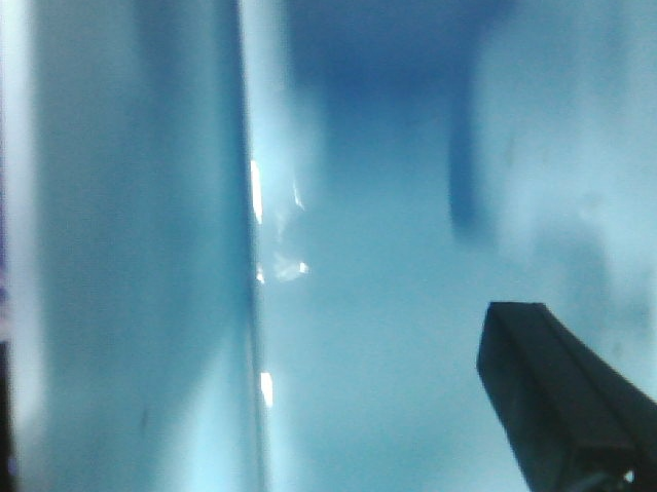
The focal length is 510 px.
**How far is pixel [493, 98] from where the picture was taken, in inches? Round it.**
7 inches

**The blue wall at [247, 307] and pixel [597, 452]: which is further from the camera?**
the blue wall at [247, 307]

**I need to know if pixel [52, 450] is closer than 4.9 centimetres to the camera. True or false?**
false

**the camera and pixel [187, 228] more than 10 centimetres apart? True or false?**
true

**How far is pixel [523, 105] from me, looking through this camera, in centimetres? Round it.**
18 centimetres

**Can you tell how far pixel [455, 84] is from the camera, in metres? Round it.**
0.18 metres

